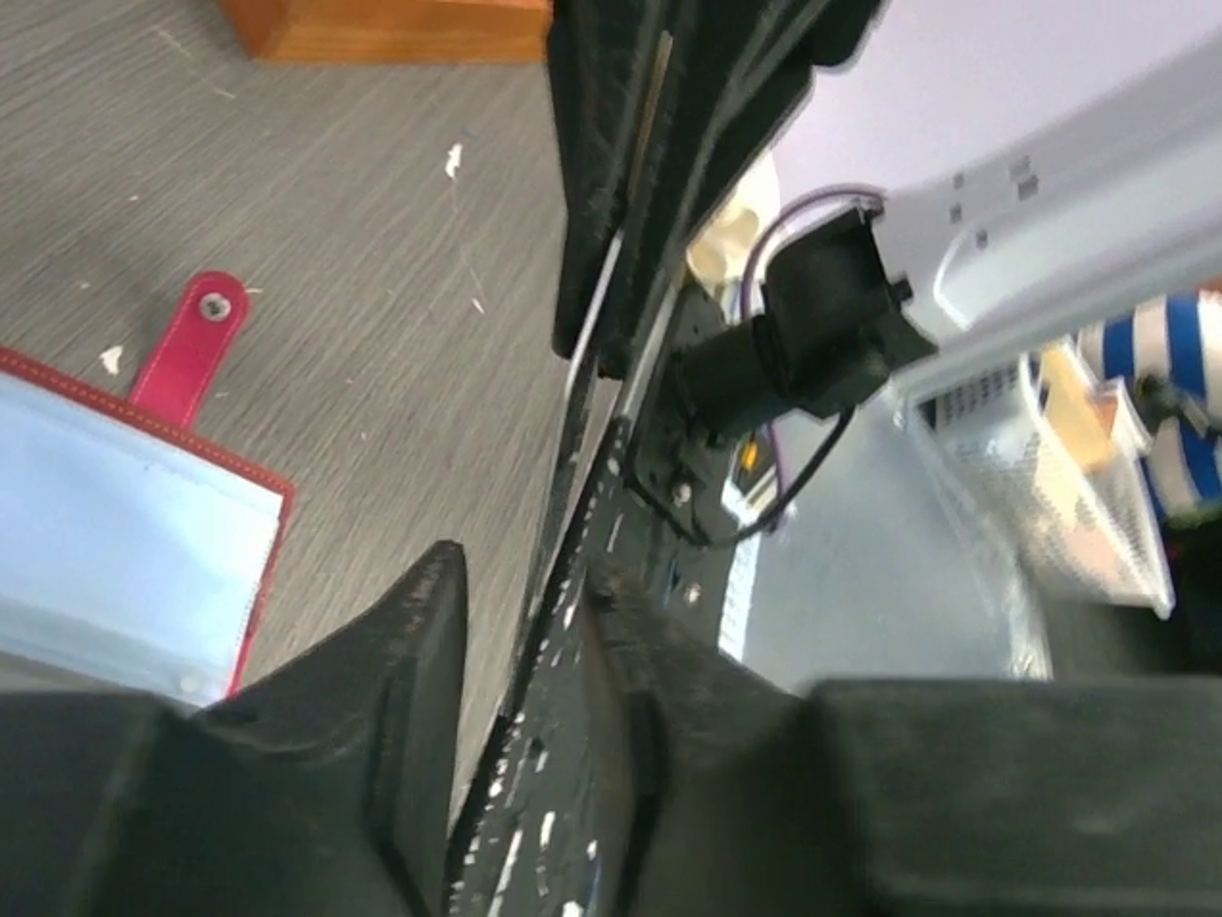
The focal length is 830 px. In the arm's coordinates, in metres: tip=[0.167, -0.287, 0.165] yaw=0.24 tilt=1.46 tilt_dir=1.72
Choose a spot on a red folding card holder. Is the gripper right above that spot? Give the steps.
Red folding card holder: pixel (62, 570)
Spot straight below the gripper: (184, 722)
Gap right in the image ≈ -0.046 m
Gap up in the image ≈ 0.032 m
Image right, in the arm's axes = (cos(yaw), sin(yaw)) = (cos(0.24), sin(0.24)) = (0.971, 0.238)
Image up, in the arm's axes = (-sin(yaw), cos(yaw)) = (-0.238, 0.971)
Move = gap right · image right + gap up · image up = -0.046 · (0.971, 0.238) + 0.032 · (-0.238, 0.971) = (-0.052, 0.020) m
Target = tip + move = (0.167, -0.287) + (-0.052, 0.020) = (0.115, -0.267) m
Length of the move = √((-0.052)² + 0.020²) = 0.056 m
Lined up (within 0.02 m)? 0.056 ≥ 0.02, so no
